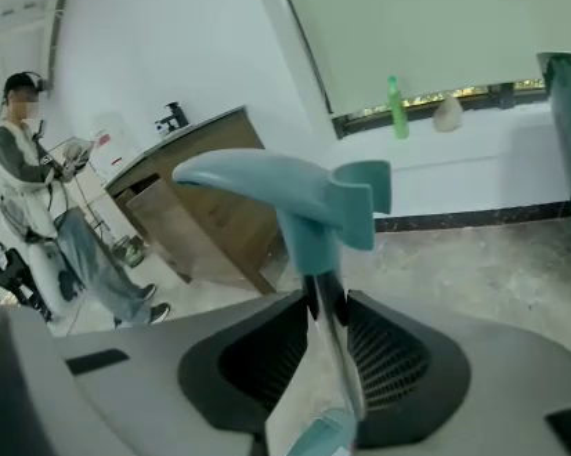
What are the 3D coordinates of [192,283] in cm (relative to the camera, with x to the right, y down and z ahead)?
(-61.2, 37.6, 135.9)

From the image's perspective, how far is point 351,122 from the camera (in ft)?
3.009

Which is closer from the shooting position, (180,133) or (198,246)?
(180,133)

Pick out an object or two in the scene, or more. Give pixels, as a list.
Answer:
- dustpan (282, 194)

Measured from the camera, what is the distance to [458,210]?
2.222 ft

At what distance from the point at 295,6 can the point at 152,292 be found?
1.918m

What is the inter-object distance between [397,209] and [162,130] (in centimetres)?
139.0

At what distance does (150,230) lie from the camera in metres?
0.861

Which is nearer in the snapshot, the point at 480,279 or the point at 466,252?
the point at 480,279

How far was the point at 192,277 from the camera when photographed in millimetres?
1013

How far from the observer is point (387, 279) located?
758mm

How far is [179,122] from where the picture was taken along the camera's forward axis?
38.22 inches

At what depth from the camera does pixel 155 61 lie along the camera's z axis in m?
0.834

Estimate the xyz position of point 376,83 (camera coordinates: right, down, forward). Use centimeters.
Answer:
(35.4, -57.8, 65.2)

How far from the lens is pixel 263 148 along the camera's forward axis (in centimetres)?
91.7

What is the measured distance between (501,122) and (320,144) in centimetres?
72.4

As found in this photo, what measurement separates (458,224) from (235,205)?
3.075ft

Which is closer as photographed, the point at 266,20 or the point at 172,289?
the point at 266,20
